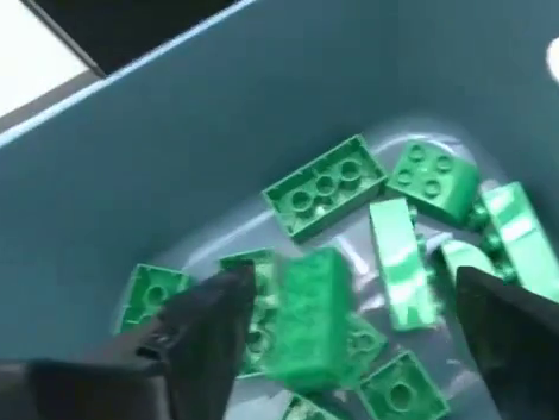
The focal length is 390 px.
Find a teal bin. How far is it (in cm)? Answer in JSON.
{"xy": [110, 188], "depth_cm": 17.9}
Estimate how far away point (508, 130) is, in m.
0.202
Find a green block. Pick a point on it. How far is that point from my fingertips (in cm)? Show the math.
Where the fingertips would meet: at (361, 285), depth ≈ 11.0 cm
Green block: at (331, 186), depth ≈ 22.1 cm
Ahead = object depth − fingertip depth = 22.1 − 11.0 = 11.1 cm
Right of the fingertips ≈ -0.7 cm
Down from the fingertips ≈ -3.7 cm
Distance = √(ahead² + right² + down²) = √(11.1² + (-0.7)² + (-3.7)²) = 11.7 cm
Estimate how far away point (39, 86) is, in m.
1.412
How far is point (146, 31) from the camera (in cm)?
120.4
